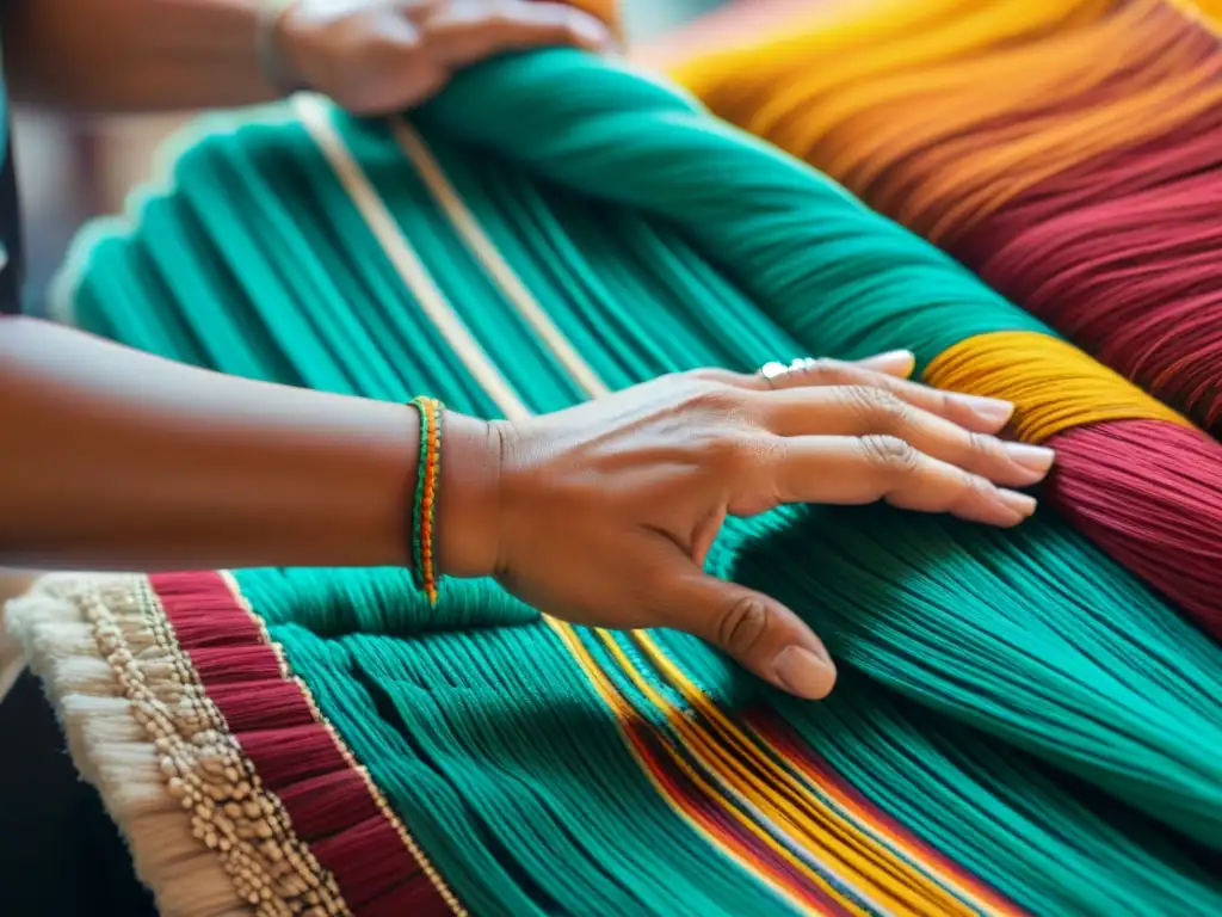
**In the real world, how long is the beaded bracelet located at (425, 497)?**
2.5 inches.

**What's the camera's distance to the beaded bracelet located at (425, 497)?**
22.1 inches.

